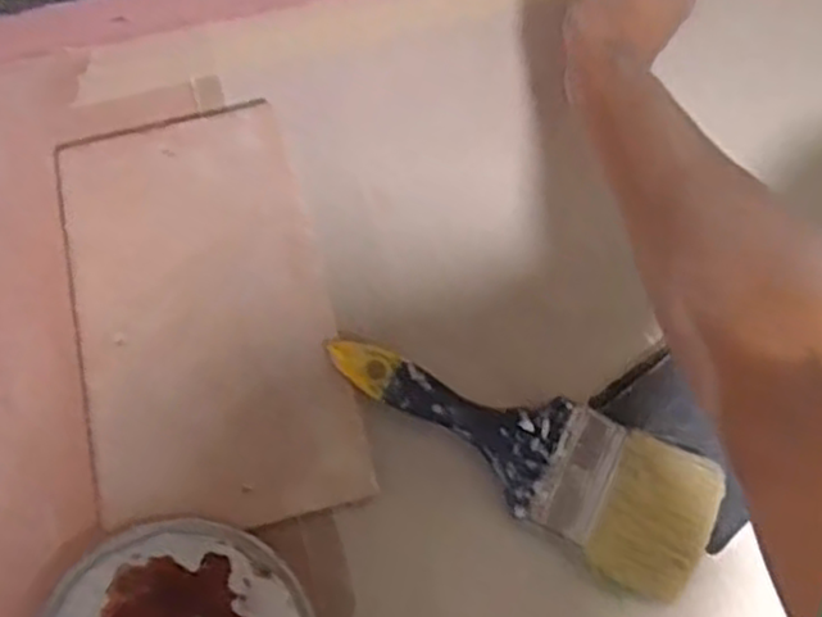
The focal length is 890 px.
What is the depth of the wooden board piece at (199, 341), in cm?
53.6
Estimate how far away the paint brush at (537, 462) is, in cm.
50.5
